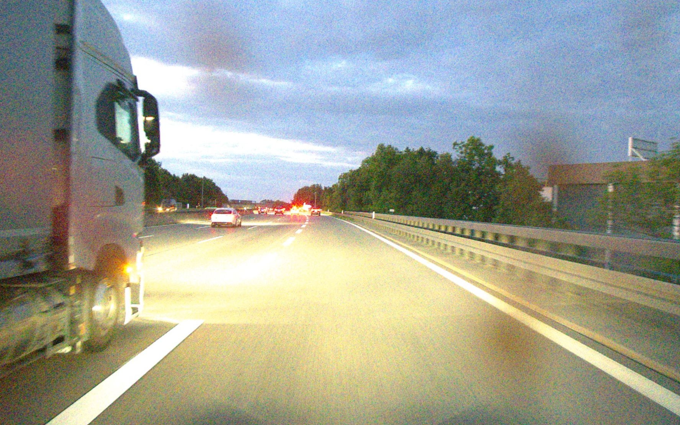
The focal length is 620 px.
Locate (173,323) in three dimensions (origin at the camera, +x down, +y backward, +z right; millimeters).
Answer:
(1387, -8152, -2190)

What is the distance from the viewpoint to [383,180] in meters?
78.4

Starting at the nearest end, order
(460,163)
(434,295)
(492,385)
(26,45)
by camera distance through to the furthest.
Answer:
(26,45) → (492,385) → (434,295) → (460,163)

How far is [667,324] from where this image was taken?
795 cm

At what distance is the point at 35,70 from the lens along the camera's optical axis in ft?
16.0

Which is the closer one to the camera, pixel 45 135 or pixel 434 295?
pixel 45 135

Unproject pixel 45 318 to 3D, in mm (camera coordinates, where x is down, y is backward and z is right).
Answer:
(841, -5155, -2438)

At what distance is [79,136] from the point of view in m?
5.78

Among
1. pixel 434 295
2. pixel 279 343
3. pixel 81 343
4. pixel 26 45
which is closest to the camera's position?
pixel 26 45

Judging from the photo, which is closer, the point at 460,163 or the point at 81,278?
the point at 81,278

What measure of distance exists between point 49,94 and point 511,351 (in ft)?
16.9

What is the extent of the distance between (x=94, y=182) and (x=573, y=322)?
616 cm

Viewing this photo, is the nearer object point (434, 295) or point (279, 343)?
point (279, 343)

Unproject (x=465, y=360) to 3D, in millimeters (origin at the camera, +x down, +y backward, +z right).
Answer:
(1445, -6309, 1286)

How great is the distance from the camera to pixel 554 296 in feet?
34.0

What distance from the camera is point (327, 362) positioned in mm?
6232

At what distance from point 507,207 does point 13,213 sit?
202 ft

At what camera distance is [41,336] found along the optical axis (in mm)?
5088

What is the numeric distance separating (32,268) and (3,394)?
0.90 metres

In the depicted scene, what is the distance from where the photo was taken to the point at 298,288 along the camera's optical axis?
11929 mm

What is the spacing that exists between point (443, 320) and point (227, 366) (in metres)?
3.67

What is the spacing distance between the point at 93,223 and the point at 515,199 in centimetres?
6363

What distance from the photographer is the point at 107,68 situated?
5979 mm
